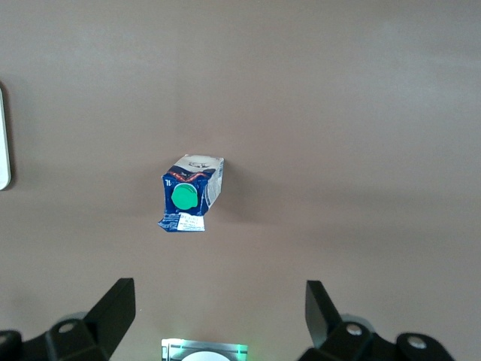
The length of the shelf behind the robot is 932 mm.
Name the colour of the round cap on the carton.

Green

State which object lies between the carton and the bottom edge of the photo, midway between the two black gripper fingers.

A partly visible object with a teal and white top

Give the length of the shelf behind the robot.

The shelf behind the robot is 932 mm long.

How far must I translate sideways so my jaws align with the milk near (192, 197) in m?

That's 0.051 meters to the left.

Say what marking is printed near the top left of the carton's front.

1l

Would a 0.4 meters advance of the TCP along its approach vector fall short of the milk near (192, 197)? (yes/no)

No

